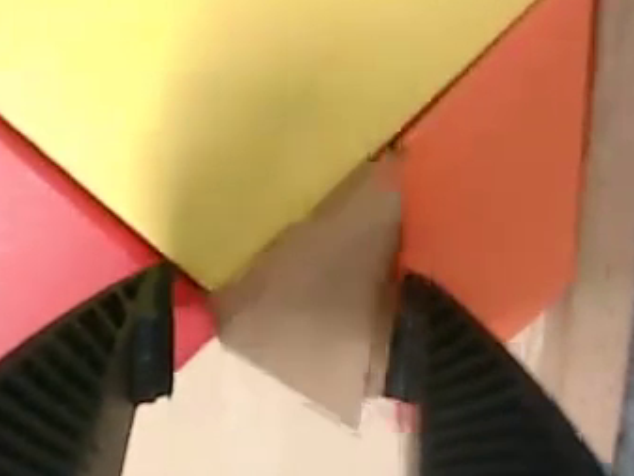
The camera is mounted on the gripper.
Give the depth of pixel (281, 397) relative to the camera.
Estimated at 14.5 cm.
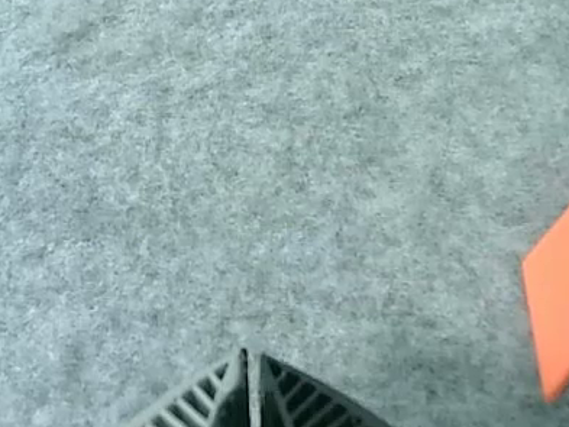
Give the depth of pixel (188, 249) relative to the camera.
Estimated at 20.8 cm.
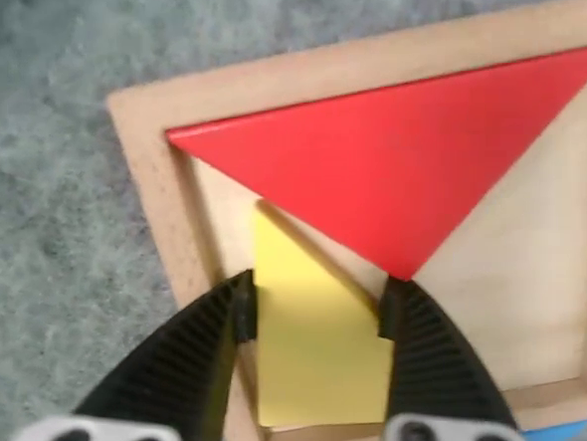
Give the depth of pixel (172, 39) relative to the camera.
Estimated at 9.6 cm.
